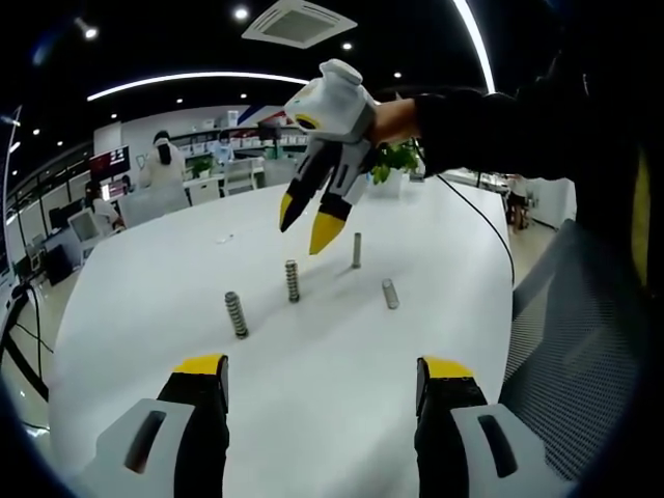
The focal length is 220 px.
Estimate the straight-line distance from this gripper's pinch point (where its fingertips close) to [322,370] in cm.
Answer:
8.9

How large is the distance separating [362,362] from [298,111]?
0.249 m

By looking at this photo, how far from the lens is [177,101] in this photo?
10.670 feet

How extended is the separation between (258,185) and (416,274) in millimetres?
3197

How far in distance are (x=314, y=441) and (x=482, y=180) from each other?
3.157 meters

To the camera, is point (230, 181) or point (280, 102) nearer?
point (230, 181)

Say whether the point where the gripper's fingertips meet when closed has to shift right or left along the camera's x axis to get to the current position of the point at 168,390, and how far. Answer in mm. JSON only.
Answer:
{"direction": "left", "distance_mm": 58}

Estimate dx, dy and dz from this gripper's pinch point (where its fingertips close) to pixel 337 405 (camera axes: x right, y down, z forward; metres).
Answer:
(0.005, 0.066, 0.040)

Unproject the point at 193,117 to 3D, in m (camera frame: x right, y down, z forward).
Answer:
(-3.240, -3.406, 3.770)

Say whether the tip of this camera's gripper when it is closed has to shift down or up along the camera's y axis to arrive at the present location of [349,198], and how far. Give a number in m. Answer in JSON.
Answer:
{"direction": "up", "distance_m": 0.119}

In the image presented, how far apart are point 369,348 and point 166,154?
8.057 ft

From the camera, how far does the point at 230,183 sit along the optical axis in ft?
8.900

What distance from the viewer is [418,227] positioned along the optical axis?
0.535m

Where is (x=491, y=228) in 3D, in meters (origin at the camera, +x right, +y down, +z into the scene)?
(0.517, -0.093, 0.547)

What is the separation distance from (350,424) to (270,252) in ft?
1.132

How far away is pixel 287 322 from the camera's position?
0.250m

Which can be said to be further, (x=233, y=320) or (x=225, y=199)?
(x=225, y=199)

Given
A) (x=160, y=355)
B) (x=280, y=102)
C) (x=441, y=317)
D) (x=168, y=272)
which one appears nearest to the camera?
(x=160, y=355)

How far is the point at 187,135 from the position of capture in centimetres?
379.2

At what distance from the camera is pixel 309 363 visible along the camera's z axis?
198 millimetres

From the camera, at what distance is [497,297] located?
265 millimetres

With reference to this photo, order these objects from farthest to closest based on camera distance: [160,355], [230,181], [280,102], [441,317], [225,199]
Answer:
[280,102], [230,181], [225,199], [441,317], [160,355]

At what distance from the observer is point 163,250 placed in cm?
45.0

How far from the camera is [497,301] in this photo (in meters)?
0.256

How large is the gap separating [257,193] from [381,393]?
108.2 centimetres

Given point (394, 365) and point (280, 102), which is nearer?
point (394, 365)

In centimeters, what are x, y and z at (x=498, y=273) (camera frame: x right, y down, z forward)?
(32.7, 2.9, 32.5)
